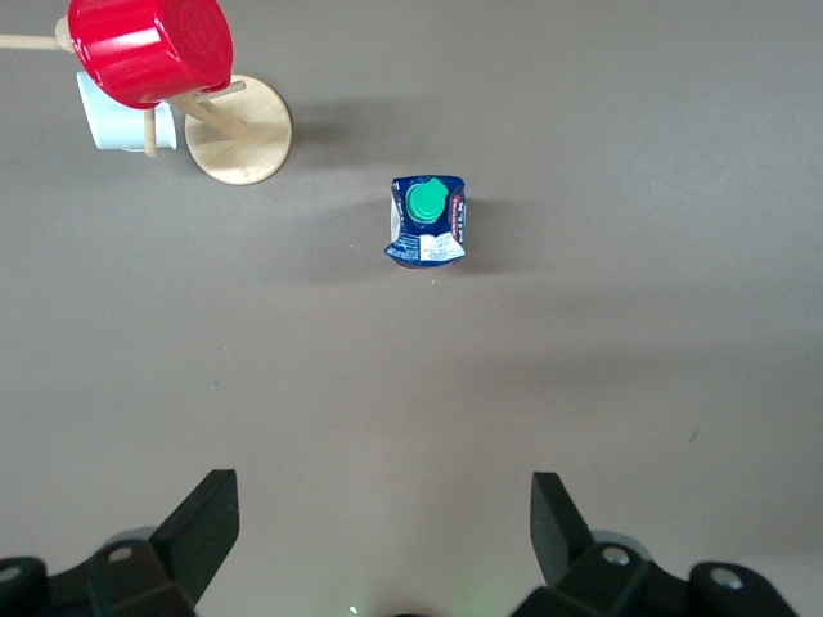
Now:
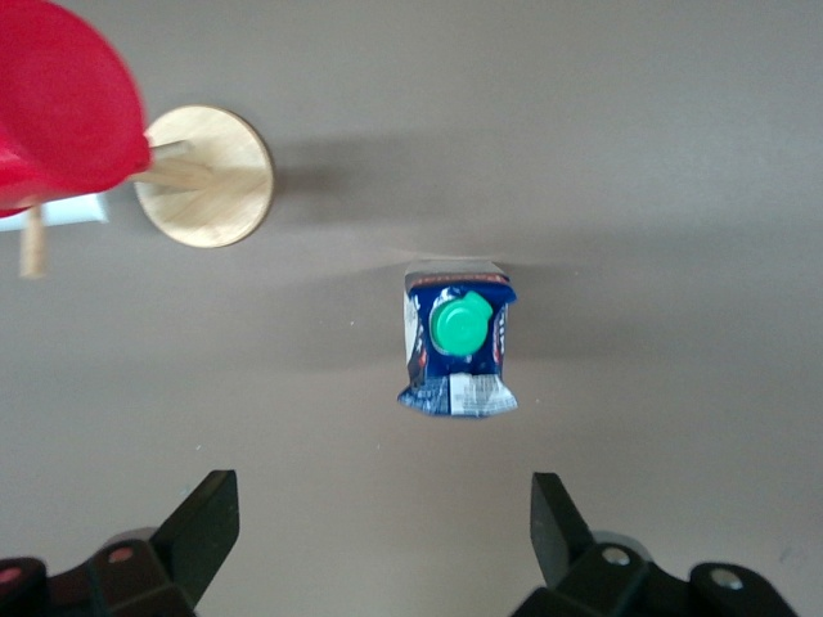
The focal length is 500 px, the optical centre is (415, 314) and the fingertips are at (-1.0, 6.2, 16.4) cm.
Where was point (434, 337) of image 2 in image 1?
[408, 208]
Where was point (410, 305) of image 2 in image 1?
[393, 189]
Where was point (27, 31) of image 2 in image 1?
out of view
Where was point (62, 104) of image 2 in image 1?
[196, 33]
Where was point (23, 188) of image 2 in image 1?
[174, 78]
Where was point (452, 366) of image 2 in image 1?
[421, 230]
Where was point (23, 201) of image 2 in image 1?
[165, 91]
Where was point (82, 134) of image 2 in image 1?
[204, 50]
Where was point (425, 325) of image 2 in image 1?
[402, 201]
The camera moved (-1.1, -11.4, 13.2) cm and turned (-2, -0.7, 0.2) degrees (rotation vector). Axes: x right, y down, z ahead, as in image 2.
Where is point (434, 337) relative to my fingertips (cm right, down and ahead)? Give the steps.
In image 1: (408, 208)
Lens distortion: small
Without the rotation = (408, 208) rotated by (2, 0.7, -0.2) degrees = (414, 190)
Parallax in y = 190 - 337 = -147 px
Pixels from centre = 190 - 314 = -124 px
Depth = (focal length * move down - pixels from centre * move ahead) / parallax = (500 * (-11.4) - (-124) * 13.2) / (-147) = (-5700 - (-1636.8)) / (-147) = -4063.2 / (-147) = 27.6 cm
Right of the camera = (x - centre x) * depth / focal length = (434 - 415) * 27.6 / 500 = 1.0 cm
Down from the camera = (y - centre y) * depth / focal length = (337 - 314) * 27.6 / 500 = 1.3 cm
Offset = (right, down, depth) - fingertips = (1.0, 1.3, 27.6) - (-1.0, 6.2, 16.4) = (2.0, -4.9, 11.2) cm
Is that point where the fingertips would close? no
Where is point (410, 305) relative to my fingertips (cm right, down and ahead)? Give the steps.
In image 1: (393, 189)
Lens distortion: small
Without the rotation = (393, 189) rotated by (2, 0.7, -0.2) degrees = (398, 170)
Parallax in y = 170 - 305 = -135 px
Pixels from centre = 170 - 314 = -144 px
Depth = (focal length * move down - pixels from centre * move ahead) / parallax = (500 * (-11.4) - (-144) * 13.2) / (-135) = (-5700 - (-1900.8)) / (-135) = -3799.2 / (-135) = 28.1 cm
Right of the camera = (x - centre x) * depth / focal length = (410 - 415) * 28.1 / 500 = -0.3 cm
Down from the camera = (y - centre y) * depth / focal length = (305 - 314) * 28.1 / 500 = -0.5 cm
Offset = (right, down, depth) - fingertips = (-0.3, -0.5, 28.1) - (-1.0, 6.2, 16.4) = (0.7, -6.7, 11.7) cm
Is that point where the fingertips would close? no
